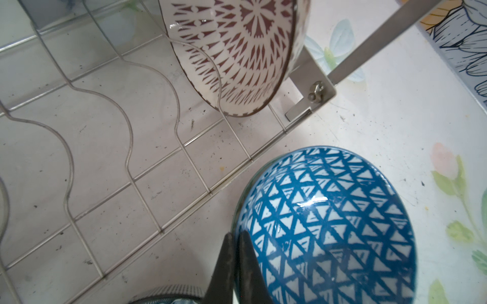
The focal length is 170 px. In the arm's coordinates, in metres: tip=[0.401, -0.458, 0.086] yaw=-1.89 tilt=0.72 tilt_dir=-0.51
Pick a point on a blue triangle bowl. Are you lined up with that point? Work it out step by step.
Blue triangle bowl: at (329, 223)
Spot straight below the gripper: (224, 223)
Gap right in the picture ~ 0.084 m
Gap up in the picture ~ 0.001 m
Picture right, in the arm's axes = (cos(yaw), sin(yaw)) = (cos(-1.89), sin(-1.89)) = (-0.314, -0.949)
Picture up, in the arm's axes = (-sin(yaw), cos(yaw)) = (0.949, -0.314)
Move = gap right * picture right + gap up * picture up = 0.084 * (-0.314, -0.949) + 0.001 * (0.949, -0.314) = (-0.025, -0.080) m
New position = tip + move = (0.401, -0.458) + (-0.025, -0.080) = (0.376, -0.538) m
Length of the move = sqrt((-0.025)**2 + (-0.080)**2) = 0.084 m
Lined up (within 0.02 m)? 0.084 >= 0.02, so no
